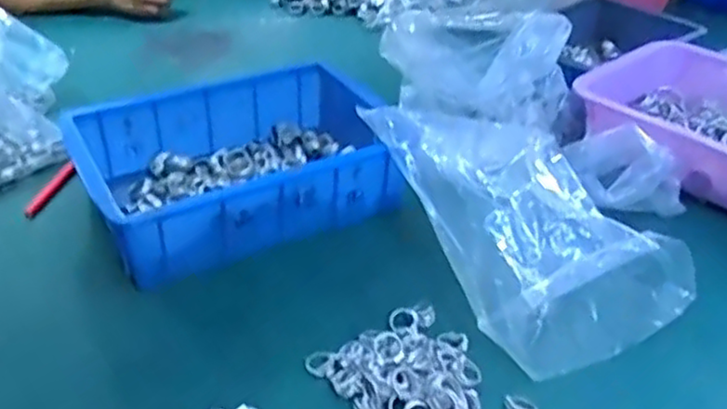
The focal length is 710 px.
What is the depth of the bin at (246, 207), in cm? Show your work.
Opposite edges: (89, 197), (382, 104)
True size ~ 30.4 cm
Apparent size = sqrt((382 - 89)**2 + (197 - 104)**2) = 307 px
Distance = focal length * true size / apparent size = 710 * 30.4 / 307 = 70.3 cm
